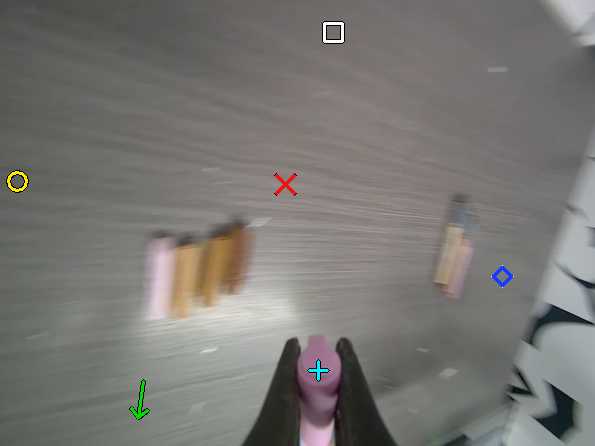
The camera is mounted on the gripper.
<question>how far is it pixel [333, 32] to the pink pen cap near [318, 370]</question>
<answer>Close to 24.1 cm.</answer>
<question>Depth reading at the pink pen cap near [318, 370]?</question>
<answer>The camera is 7.1 cm from the pink pen cap near [318, 370].</answer>
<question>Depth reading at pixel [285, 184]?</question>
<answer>It's roughly 22.7 cm from the lens.</answer>
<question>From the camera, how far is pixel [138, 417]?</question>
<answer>Maybe 22.7 cm.</answer>
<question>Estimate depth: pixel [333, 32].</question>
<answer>Somewhere near 21.0 cm.</answer>
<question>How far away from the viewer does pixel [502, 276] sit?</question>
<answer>The camera is 43.6 cm from pixel [502, 276].</answer>
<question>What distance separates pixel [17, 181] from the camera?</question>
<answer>It's roughly 16.0 cm from the lens.</answer>
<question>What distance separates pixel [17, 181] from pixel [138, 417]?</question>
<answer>Around 19.4 cm, point to point.</answer>
